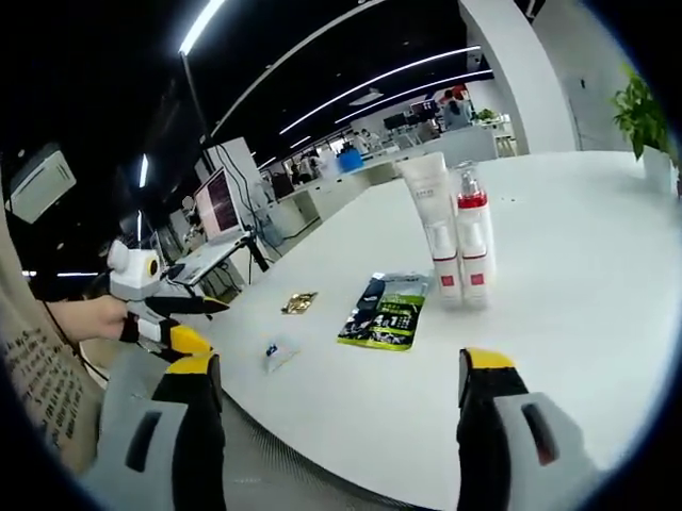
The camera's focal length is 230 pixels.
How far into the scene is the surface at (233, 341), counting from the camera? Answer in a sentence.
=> Its depth is about 40.7 cm.
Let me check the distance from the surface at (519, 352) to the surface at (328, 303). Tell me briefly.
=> Around 31.7 cm, point to point.
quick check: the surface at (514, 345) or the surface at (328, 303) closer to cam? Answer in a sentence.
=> The surface at (514, 345) is closest.
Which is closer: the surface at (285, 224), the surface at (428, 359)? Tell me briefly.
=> Going with the surface at (428, 359).
